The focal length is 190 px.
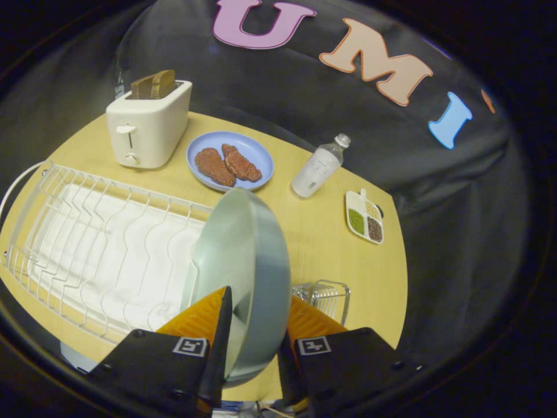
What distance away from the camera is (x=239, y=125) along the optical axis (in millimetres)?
526

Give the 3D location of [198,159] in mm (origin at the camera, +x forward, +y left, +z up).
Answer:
(368, 168, 124)

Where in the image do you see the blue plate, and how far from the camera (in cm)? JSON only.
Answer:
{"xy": [259, 154], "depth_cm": 44.7}

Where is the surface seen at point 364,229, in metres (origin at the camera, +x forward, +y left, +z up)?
(0.453, -0.223, -0.058)

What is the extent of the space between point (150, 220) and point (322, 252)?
1.095 feet

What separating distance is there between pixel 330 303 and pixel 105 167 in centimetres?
57.8

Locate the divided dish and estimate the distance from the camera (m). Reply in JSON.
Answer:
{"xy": [365, 217], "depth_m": 0.476}

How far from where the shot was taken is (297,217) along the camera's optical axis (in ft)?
1.298

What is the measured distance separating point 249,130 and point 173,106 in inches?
11.63

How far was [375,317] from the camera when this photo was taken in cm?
36.1

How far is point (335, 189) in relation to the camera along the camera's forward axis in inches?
19.86

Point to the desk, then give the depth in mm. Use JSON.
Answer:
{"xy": [337, 244], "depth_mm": 405}

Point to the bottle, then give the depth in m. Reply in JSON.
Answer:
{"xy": [317, 168], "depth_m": 0.357}

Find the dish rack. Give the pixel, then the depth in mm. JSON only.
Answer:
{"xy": [99, 249], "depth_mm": 192}

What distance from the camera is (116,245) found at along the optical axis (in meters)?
0.211

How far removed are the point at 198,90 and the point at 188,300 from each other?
0.731 metres

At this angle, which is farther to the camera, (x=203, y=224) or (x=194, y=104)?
(x=194, y=104)

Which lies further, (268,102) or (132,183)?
(268,102)

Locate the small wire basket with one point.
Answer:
[325,296]

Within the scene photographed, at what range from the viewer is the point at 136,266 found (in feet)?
0.696

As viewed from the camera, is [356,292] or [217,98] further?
[217,98]

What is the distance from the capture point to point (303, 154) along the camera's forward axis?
546 mm

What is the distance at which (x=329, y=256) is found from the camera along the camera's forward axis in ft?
1.238
